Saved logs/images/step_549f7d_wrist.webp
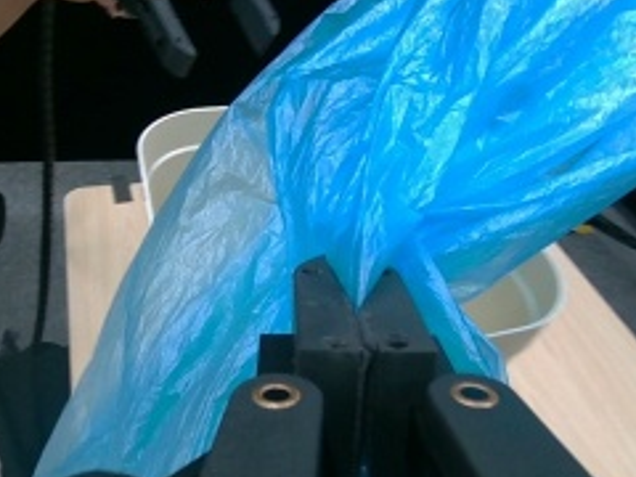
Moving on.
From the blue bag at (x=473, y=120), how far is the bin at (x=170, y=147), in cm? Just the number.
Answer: 20.8
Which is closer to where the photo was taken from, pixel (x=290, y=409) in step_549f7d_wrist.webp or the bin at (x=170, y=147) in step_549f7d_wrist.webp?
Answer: pixel (x=290, y=409) in step_549f7d_wrist.webp
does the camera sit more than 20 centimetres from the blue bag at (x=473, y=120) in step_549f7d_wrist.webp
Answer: no
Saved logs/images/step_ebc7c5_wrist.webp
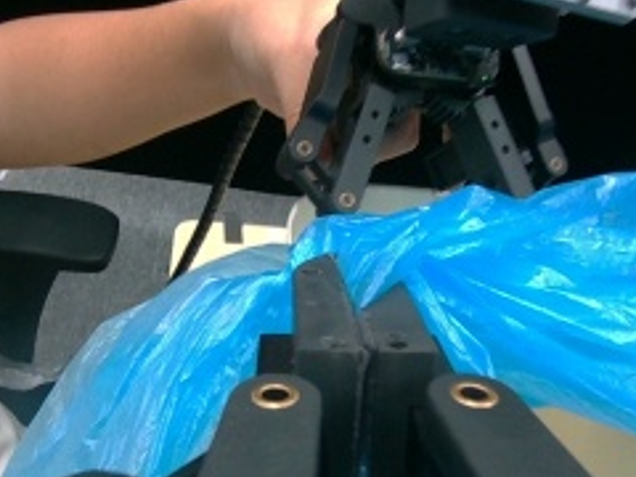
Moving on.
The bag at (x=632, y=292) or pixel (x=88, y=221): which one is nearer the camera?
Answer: bag at (x=632, y=292)
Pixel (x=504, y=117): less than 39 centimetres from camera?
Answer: yes
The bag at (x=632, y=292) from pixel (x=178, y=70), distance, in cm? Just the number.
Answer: 26.3
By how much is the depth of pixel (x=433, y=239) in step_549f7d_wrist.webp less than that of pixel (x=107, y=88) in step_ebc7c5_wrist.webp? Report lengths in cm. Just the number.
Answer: 21.9
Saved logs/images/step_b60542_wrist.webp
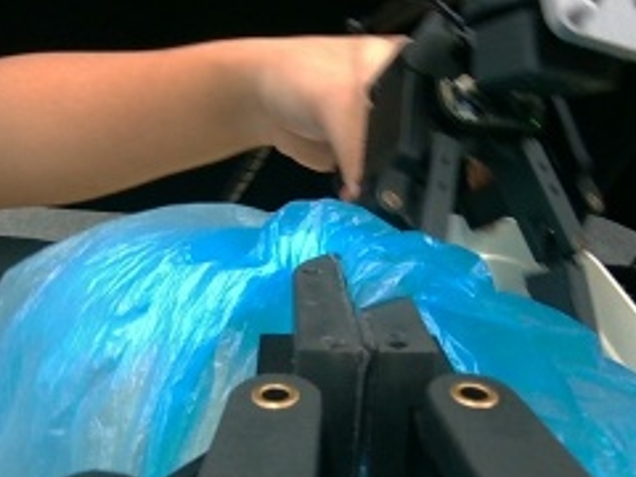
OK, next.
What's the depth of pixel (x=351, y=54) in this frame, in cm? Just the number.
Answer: 24.9
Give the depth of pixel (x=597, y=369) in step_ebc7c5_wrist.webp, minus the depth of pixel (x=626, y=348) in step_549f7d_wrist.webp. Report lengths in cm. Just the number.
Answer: -52.9
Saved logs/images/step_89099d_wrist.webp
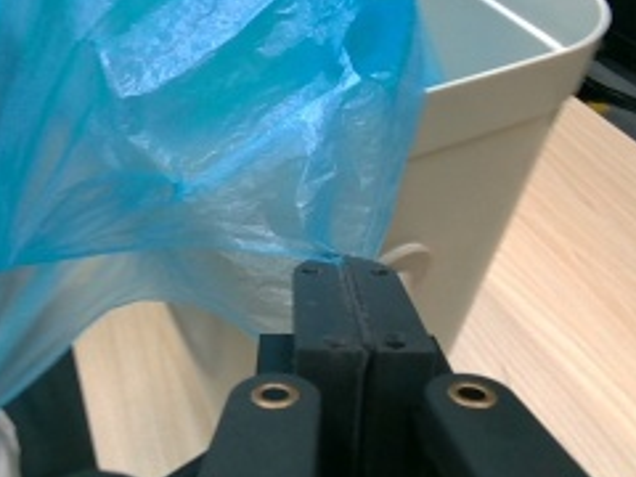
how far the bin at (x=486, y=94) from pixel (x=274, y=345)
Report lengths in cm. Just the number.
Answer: 10.8
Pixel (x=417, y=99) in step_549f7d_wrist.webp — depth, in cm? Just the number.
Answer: 13.2
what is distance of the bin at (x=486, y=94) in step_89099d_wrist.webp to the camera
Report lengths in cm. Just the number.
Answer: 16.8
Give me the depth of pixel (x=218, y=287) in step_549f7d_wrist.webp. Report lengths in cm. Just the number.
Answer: 14.2
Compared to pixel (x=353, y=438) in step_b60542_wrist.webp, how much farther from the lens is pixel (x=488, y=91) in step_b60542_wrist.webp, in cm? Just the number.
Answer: 13.3
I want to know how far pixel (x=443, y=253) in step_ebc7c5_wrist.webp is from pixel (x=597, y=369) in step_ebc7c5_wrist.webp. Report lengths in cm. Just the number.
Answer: 3.8
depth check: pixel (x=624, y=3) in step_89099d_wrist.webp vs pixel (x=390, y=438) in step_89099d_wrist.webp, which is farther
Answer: pixel (x=624, y=3) in step_89099d_wrist.webp
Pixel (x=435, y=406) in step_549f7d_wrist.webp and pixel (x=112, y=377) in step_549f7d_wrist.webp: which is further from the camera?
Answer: pixel (x=112, y=377) in step_549f7d_wrist.webp
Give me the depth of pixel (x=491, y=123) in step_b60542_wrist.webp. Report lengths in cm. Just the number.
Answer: 21.6
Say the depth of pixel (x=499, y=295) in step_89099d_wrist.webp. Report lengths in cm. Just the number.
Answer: 48.7
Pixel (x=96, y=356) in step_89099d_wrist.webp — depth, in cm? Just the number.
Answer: 44.1
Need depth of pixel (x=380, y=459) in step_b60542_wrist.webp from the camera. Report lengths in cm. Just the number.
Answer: 8.1
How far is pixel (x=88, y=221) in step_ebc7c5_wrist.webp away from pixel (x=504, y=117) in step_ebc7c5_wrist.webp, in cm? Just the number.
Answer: 44.4
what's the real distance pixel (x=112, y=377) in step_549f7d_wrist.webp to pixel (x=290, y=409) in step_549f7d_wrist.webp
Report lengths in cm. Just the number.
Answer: 10.0
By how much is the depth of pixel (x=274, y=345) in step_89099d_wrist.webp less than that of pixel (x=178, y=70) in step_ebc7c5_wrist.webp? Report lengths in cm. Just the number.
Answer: 22.4
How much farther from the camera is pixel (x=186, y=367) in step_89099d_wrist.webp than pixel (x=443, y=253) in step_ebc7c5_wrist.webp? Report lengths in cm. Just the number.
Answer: 31.1
